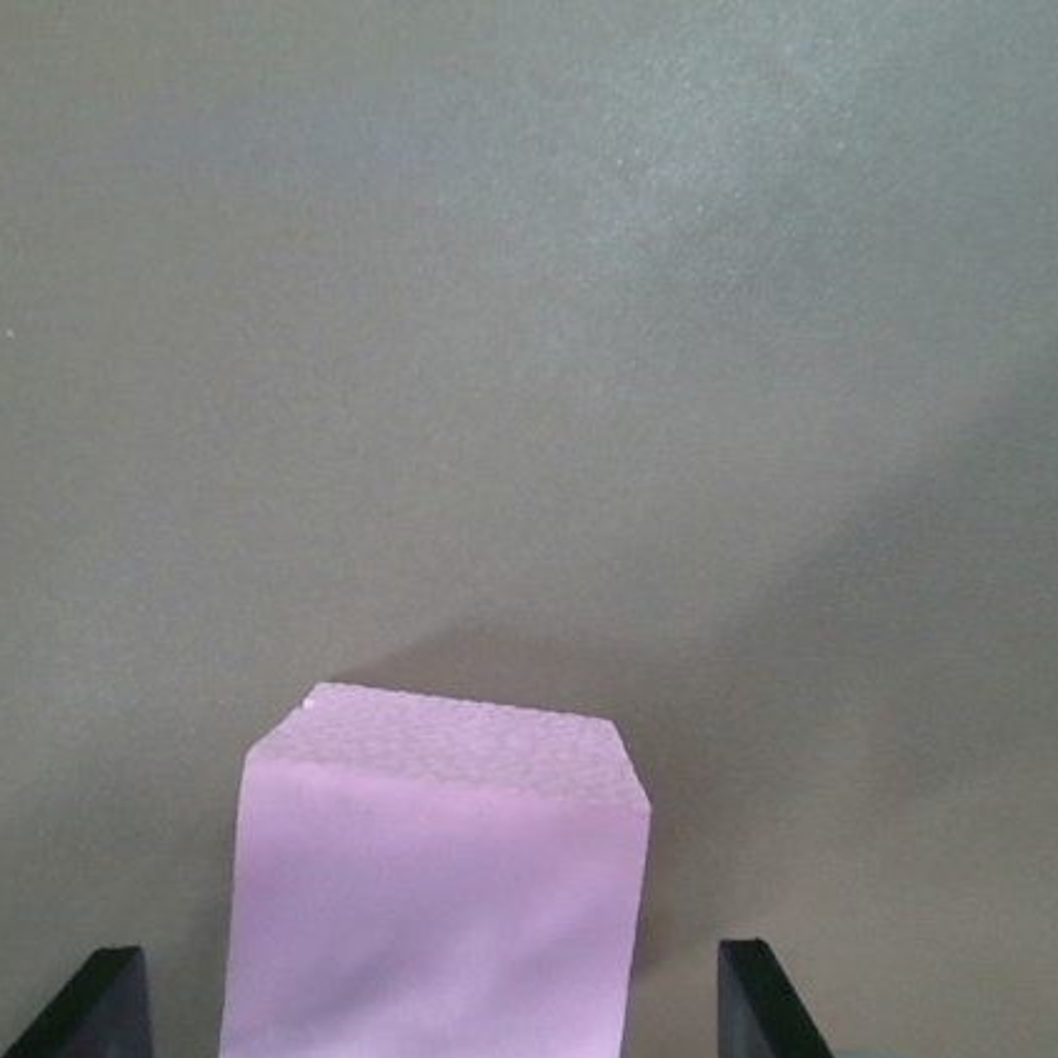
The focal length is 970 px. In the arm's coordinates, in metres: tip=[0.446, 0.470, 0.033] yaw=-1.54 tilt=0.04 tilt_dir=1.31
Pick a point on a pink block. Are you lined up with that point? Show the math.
Pink block: pixel (441, 851)
Where the gripper would land: (437, 956)
Error right in the picture ≈ 0.004 m
Error up in the picture ≈ 0.028 m
Picture right, in the arm's axes = (cos(yaw), sin(yaw)) = (cos(-1.54), sin(-1.54)) = (0.031, -1.000)
Picture up, in the arm's axes = (-sin(yaw), cos(yaw)) = (1.000, 0.031)
Move = error right · picture right + error up · picture up = 0.004 · (0.031, -1.000) + 0.028 · (1.000, 0.031) = (0.028, -0.003) m
Goal = tip + move = (0.446, 0.470) + (0.028, -0.003) = (0.474, 0.467) m
Distance to move = √(0.028² + (-0.003)²) = 0.028 m
Lined up (within 0.02 m)? 0.028 ≥ 0.02, so no
